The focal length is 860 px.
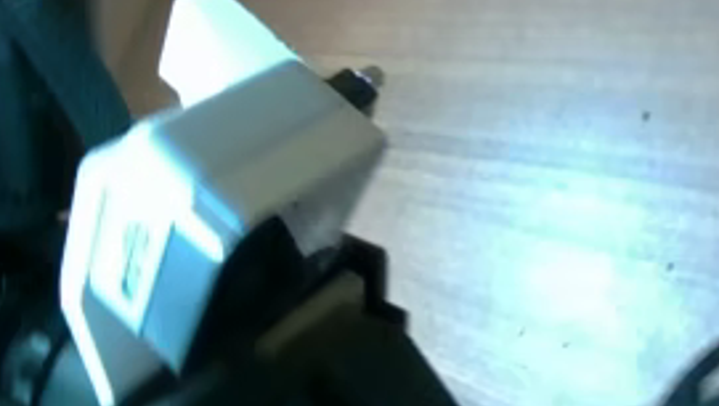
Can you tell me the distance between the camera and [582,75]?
20.17 inches

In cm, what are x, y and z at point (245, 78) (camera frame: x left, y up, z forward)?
(1.9, 2.0, 14.4)

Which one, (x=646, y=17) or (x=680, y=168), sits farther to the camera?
(x=646, y=17)

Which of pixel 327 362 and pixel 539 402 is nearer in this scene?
pixel 327 362

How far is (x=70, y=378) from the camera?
194 millimetres

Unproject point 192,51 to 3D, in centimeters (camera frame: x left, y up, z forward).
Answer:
(2.8, 2.6, 14.9)

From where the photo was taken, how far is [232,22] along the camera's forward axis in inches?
6.02

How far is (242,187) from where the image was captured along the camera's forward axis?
13.0cm

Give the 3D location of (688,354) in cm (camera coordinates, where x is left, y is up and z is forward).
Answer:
(-16.2, -7.5, 41.2)

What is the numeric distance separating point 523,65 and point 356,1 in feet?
0.625

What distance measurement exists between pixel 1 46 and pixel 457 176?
15.21 inches

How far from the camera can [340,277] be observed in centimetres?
20.5

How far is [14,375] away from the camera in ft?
0.660

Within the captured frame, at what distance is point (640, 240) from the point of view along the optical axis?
450 mm

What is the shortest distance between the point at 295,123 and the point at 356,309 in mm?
67

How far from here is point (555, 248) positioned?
484 mm

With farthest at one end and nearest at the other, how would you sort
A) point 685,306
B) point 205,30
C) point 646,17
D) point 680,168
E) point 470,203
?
1. point 470,203
2. point 646,17
3. point 680,168
4. point 685,306
5. point 205,30

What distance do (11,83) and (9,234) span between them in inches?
1.59

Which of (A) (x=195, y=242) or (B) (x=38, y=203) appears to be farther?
(B) (x=38, y=203)

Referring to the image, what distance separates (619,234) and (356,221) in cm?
20.1

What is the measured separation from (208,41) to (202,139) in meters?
0.024

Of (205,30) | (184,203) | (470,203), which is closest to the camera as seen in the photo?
(184,203)

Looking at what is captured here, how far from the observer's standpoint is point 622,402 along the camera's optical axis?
426mm
